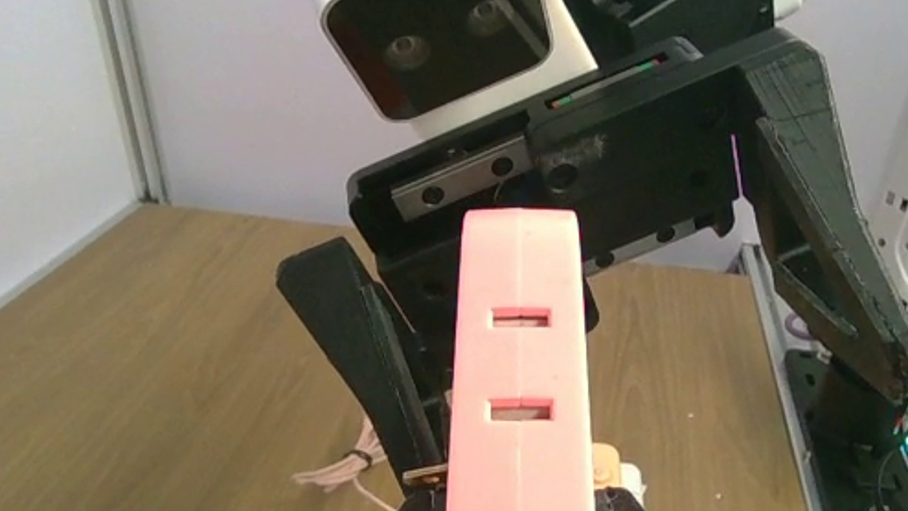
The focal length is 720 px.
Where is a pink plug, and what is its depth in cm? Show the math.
Pixel: (521, 456)
Edge pixels: (449, 454), (592, 454)
Apparent span = 592 − 449 = 143 px
Physical span ≈ 1.6 cm
Depth = focal length × physical span ÷ apparent span = 720 × 1.6 ÷ 143 = 8.1 cm
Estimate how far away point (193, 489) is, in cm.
49.1
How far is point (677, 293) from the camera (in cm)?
74.9
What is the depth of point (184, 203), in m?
0.915
